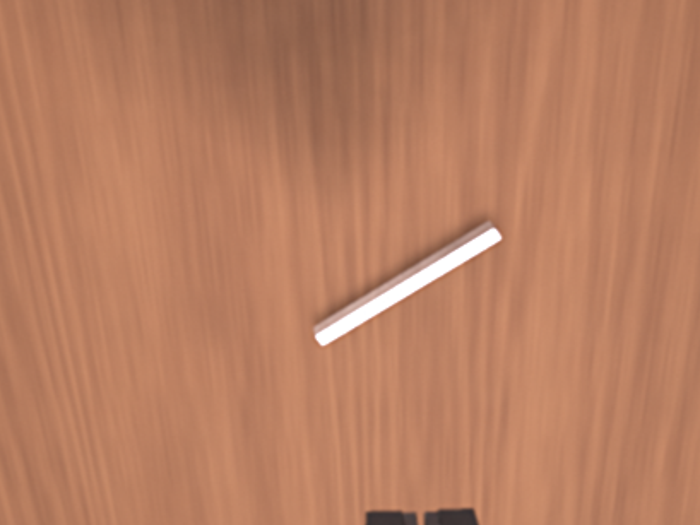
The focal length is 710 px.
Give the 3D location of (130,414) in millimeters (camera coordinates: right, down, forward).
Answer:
(-65, 45, 215)

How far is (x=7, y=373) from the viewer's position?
20.9cm

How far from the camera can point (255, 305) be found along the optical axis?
0.652ft

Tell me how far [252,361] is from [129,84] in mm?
85

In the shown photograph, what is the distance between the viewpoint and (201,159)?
0.18 meters

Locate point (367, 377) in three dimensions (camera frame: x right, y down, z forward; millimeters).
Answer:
(5, 33, 208)

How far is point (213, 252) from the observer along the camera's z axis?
192 mm

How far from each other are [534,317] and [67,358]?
134 mm

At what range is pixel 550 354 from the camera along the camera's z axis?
0.20m

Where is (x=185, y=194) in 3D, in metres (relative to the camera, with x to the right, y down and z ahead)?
(-0.043, -0.018, 0.185)

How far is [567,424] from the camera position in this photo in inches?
8.45

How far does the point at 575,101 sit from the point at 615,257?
4.5 centimetres

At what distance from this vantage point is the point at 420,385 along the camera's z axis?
0.21 meters

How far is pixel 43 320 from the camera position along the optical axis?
0.20m

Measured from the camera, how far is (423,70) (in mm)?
171
